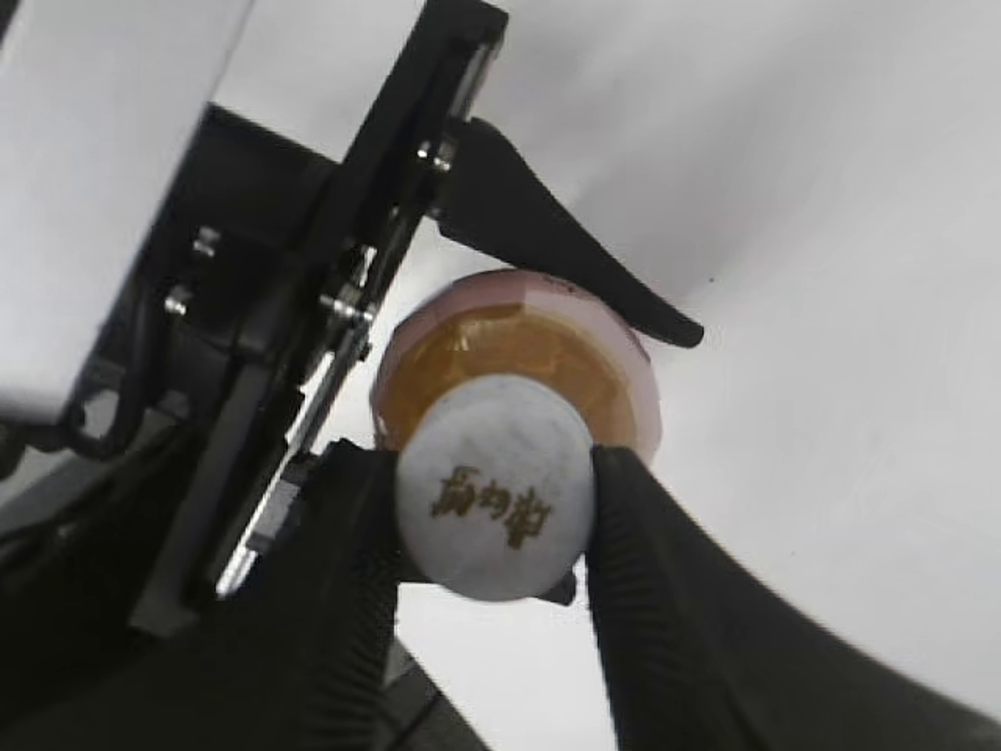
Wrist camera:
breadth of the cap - 2.8 cm
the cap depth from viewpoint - 10.8 cm
